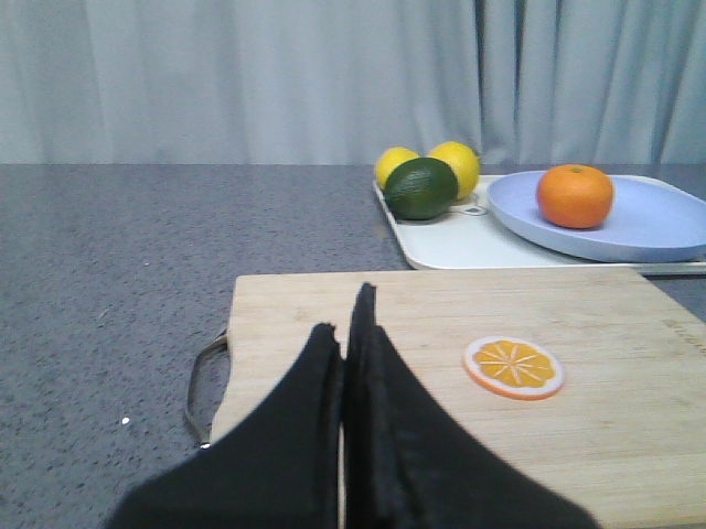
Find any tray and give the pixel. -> (x=452, y=243)
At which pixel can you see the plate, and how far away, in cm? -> (x=651, y=226), 58.2 cm
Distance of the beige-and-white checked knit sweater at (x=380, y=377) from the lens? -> I can't find the beige-and-white checked knit sweater in this picture.
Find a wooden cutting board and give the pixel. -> (x=463, y=364)
